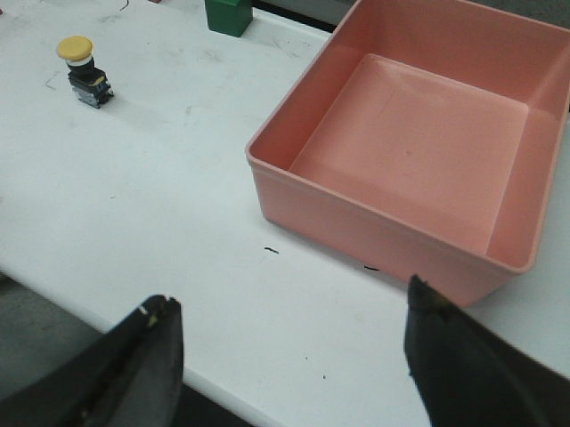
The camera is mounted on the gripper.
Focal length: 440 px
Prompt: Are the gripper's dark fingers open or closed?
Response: The gripper is open, with a wide gap between its fingers.

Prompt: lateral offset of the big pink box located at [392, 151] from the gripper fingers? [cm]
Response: Roughly 11.9 cm right for the big pink box located at [392, 151].

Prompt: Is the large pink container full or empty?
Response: Empty

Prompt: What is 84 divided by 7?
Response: 12

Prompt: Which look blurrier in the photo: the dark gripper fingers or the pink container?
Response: The gripper fingers

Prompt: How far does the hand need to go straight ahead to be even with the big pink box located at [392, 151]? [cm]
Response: The big pink box located at [392, 151]: 39.2 cm.

